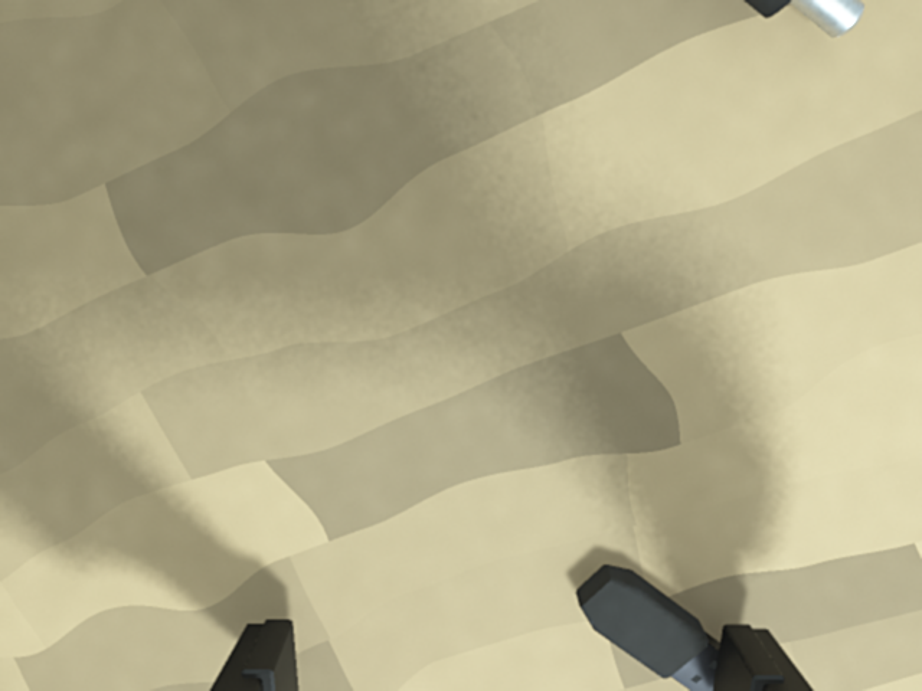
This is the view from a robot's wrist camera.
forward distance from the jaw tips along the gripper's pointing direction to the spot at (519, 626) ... 0.7 cm.
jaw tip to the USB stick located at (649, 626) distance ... 3.1 cm.
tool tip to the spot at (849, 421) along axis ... 0.5 cm.
